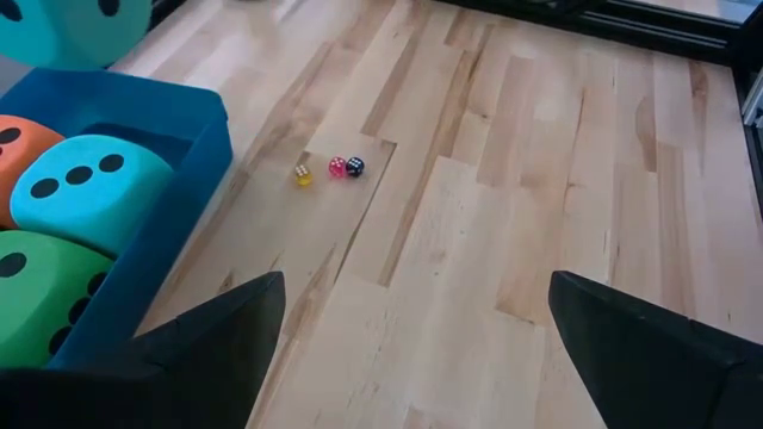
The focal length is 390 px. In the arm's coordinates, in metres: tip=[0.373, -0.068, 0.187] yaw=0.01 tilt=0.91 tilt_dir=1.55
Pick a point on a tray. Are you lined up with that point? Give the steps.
Tray: pixel (191, 107)
Where the gripper would land if lowered vertically: (387, 390)
Error right in the picture ≈ -0.186 m
Error up in the picture ≈ 0.235 m
Picture right, in the arm's axes = (cos(yaw), sin(yaw)) = (cos(0.01), sin(0.01)) = (1.000, 0.010)
Picture up, in the arm's axes = (-sin(yaw), cos(yaw)) = (-0.010, 1.000)
Move = error right · picture right + error up · picture up = -0.186 · (1.000, 0.010) + 0.235 · (-0.010, 1.000) = (-0.188, 0.233) m
New position = tip + move = (0.373, -0.068) + (-0.188, 0.233) = (0.185, 0.165) m
Length of the move = √((-0.188)² + 0.233²) = 0.299 m
Lined up (within 0.02 m)? 0.299 ≥ 0.02, so no
